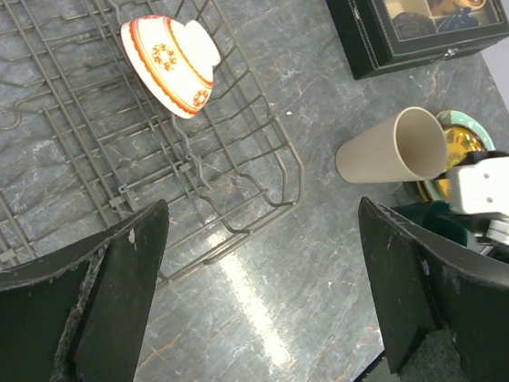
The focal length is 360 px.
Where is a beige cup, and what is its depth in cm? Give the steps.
Pixel: (415, 141)
Edge pixels: (340, 147), (445, 142)
Size in the image = √((445 − 340)² + (147 − 142)²) = 105 px
Physical size ≈ 13.3 cm
Distance = focal length × physical size ÷ size in the image = 360 × 13.3 ÷ 105 = 45.6 cm
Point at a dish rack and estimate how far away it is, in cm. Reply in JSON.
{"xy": [73, 146], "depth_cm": 37.0}
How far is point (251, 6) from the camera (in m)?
0.501
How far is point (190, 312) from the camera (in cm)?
39.0
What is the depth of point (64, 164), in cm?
36.2
